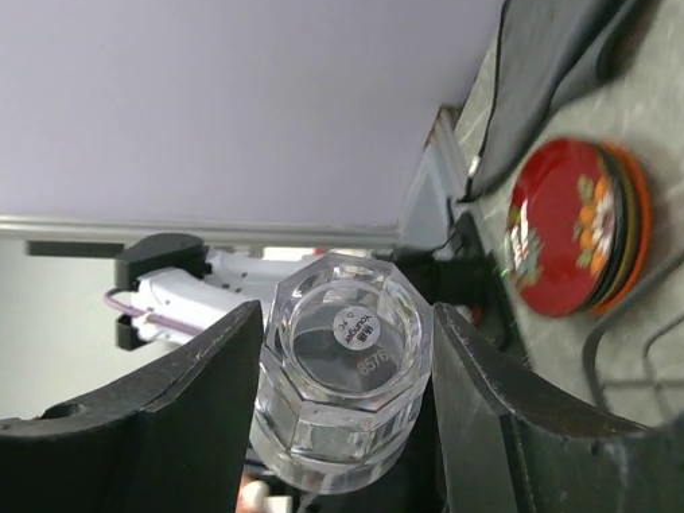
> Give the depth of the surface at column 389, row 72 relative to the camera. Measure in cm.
Approximately 76.3 centimetres.
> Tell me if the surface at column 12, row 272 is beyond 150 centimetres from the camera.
yep
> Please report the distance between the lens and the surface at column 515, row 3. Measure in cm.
59.9 centimetres.
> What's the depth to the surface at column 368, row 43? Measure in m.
Roughly 0.723 metres.
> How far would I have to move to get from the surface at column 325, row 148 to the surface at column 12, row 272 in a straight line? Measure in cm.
Around 223.7 centimetres.
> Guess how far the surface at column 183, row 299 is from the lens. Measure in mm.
Roughly 488 millimetres.
